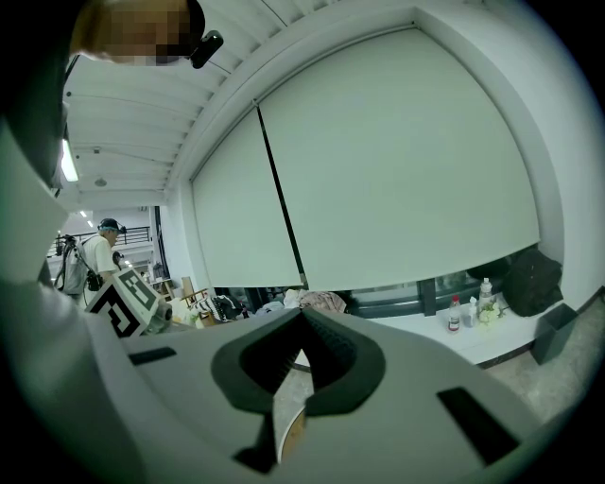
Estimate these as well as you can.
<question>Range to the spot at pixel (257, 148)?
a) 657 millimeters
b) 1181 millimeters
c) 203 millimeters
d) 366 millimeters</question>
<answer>b</answer>
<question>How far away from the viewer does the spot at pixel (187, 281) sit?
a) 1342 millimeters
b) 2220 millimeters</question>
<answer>b</answer>
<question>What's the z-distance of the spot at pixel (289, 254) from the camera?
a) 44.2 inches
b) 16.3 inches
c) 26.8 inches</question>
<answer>a</answer>
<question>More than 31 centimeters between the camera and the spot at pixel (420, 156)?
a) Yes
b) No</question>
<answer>a</answer>
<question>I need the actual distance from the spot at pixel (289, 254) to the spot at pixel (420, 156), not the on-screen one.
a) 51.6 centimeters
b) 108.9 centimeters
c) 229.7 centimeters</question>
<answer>b</answer>
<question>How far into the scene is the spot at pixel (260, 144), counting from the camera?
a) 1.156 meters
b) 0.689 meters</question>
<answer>a</answer>
